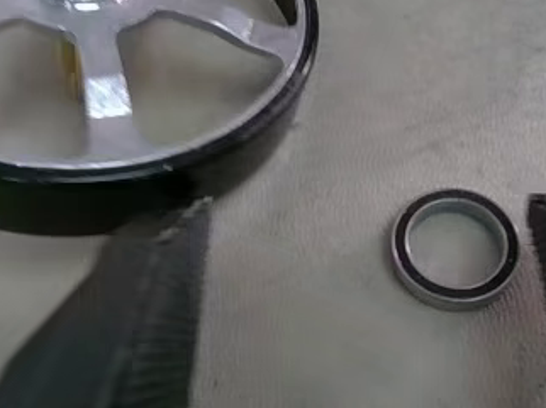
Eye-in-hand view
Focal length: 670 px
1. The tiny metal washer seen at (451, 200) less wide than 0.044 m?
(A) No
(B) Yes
(B) Yes
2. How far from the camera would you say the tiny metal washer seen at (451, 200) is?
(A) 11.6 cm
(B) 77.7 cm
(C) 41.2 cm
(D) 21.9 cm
(A) 11.6 cm
